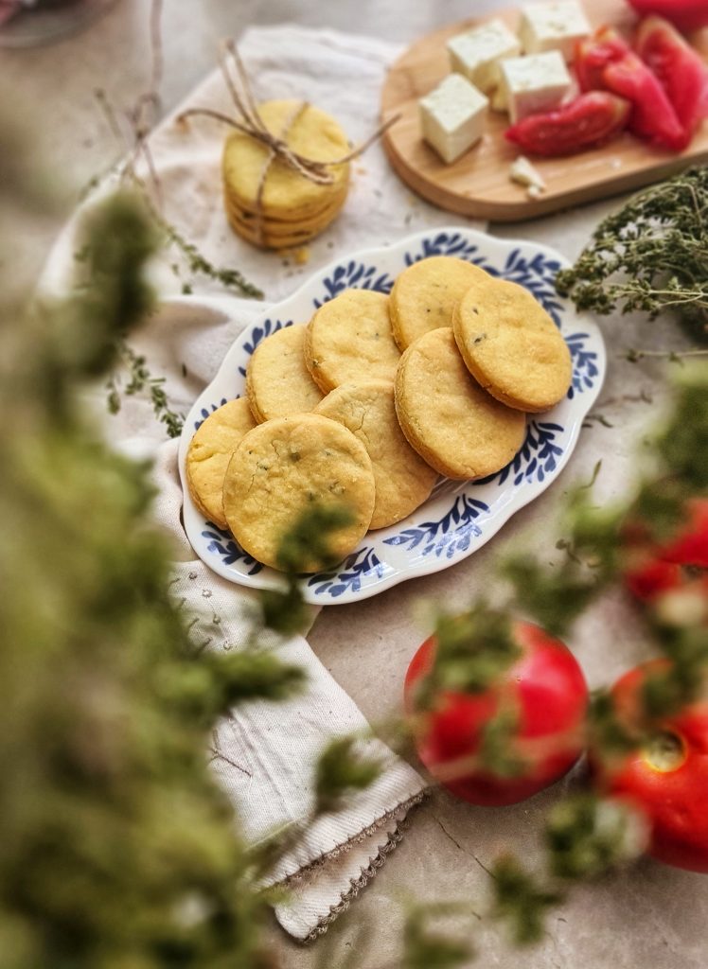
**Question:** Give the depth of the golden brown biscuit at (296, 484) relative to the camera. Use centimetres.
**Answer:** 54.2cm

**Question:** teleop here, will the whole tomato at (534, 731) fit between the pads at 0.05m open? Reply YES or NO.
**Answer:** NO

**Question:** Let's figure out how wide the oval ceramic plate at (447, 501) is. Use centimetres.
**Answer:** 13.3cm

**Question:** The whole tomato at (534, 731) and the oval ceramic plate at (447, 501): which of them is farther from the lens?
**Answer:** The oval ceramic plate

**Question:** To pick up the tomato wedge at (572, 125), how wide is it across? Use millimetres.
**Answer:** 23mm

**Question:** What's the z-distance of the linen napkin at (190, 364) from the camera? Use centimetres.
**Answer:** 61.6cm

